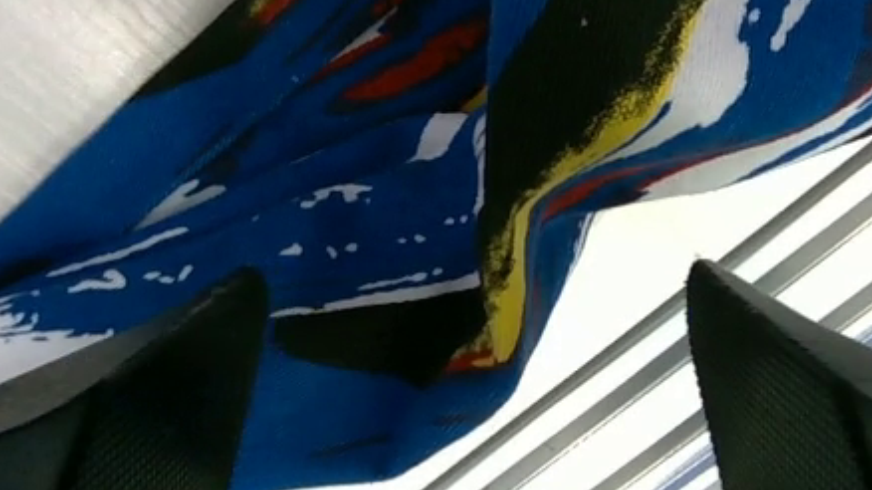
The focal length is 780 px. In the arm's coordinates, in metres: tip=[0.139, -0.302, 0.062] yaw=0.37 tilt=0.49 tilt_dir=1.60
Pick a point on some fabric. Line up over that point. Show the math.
Fabric: pixel (440, 140)
Spot straight below the gripper: (443, 204)
Error right in the picture: about 0.001 m
Error up in the picture: about 0.013 m
Picture right, in the arm's axes = (cos(yaw), sin(yaw)) = (cos(0.37), sin(0.37)) = (0.932, 0.362)
Picture up, in the arm's axes = (-sin(yaw), cos(yaw)) = (-0.362, 0.932)
Move = error right * picture right + error up * picture up = 0.001 * (0.932, 0.362) + 0.013 * (-0.362, 0.932) = (-0.004, 0.012) m
New position = tip + move = (0.139, -0.302) + (-0.004, 0.012) = (0.135, -0.290) m
Distance to move = sqrt((-0.004)^2 + 0.012^2) = 0.013 m
Already lined up (within 0.02 m)? 0.013 < 0.02, so yes
